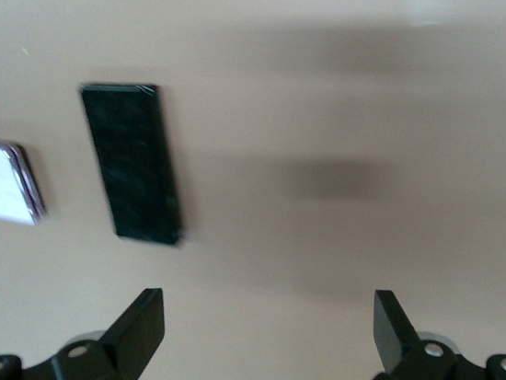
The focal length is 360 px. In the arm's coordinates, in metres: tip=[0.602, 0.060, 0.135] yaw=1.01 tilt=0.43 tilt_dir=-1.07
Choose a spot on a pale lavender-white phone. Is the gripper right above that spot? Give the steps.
Pale lavender-white phone: at (13, 197)
Spot straight below the gripper: (318, 158)
Gap right in the picture: about -0.325 m
Gap up in the picture: about -0.068 m
Picture right, in the arm's axes = (cos(yaw), sin(yaw)) = (cos(1.01), sin(1.01)) = (0.532, 0.847)
Picture up, in the arm's axes = (-sin(yaw), cos(yaw)) = (-0.847, 0.532)
Move = gap right * picture right + gap up * picture up = -0.325 * (0.532, 0.847) + (-0.068) * (-0.847, 0.532) = (-0.115, -0.311) m
Goal = tip + move = (0.602, 0.060) + (-0.115, -0.311) = (0.487, -0.251) m
Distance to move = sqrt((-0.115)^2 + (-0.311)^2) = 0.332 m
Lined up (within 0.02 m)? 0.332 >= 0.02, so no
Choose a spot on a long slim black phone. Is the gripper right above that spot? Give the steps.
Long slim black phone: at (132, 162)
Spot straight below the gripper: (318, 158)
Gap right in the picture: about -0.173 m
Gap up in the picture: about -0.016 m
Picture right, in the arm's axes = (cos(yaw), sin(yaw)) = (cos(1.01), sin(1.01)) = (0.532, 0.847)
Picture up, in the arm's axes = (-sin(yaw), cos(yaw)) = (-0.847, 0.532)
Move = gap right * picture right + gap up * picture up = -0.173 * (0.532, 0.847) + (-0.016) * (-0.847, 0.532) = (-0.078, -0.155) m
Goal = tip + move = (0.602, 0.060) + (-0.078, -0.155) = (0.524, -0.095) m
Distance to move = sqrt((-0.078)^2 + (-0.155)^2) = 0.174 m
Lined up (within 0.02 m)? 0.174 >= 0.02, so no
